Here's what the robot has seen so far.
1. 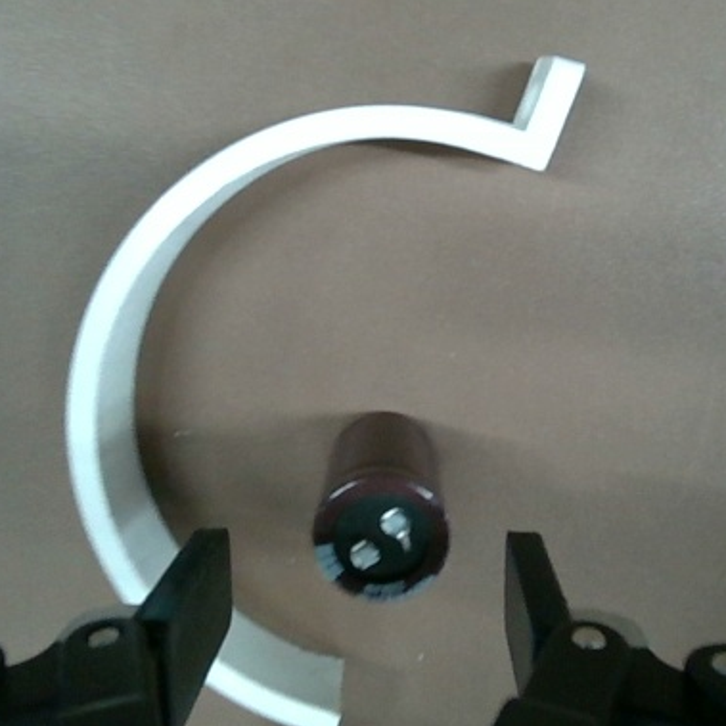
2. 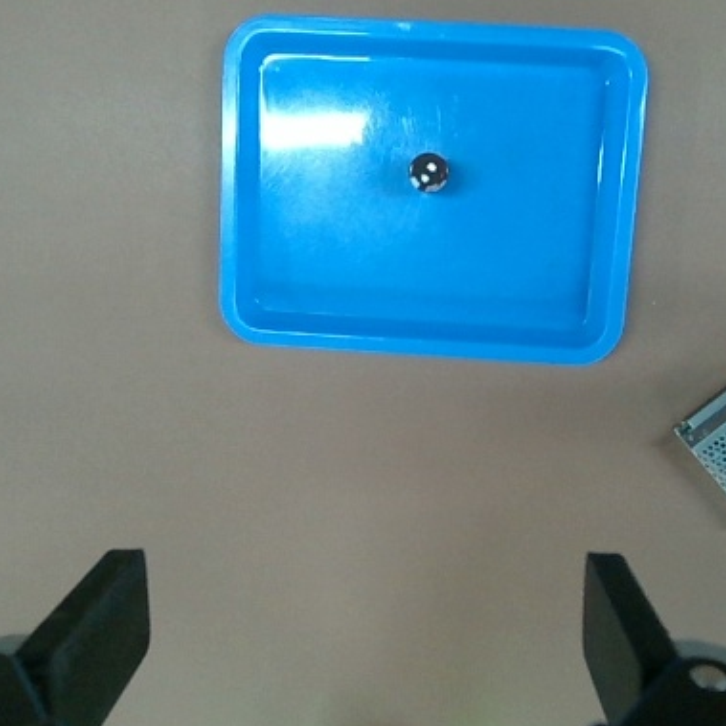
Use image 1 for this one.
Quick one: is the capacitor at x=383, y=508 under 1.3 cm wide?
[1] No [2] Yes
[1]
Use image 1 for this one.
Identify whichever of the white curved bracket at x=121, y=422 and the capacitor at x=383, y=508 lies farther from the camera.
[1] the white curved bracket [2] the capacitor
[1]
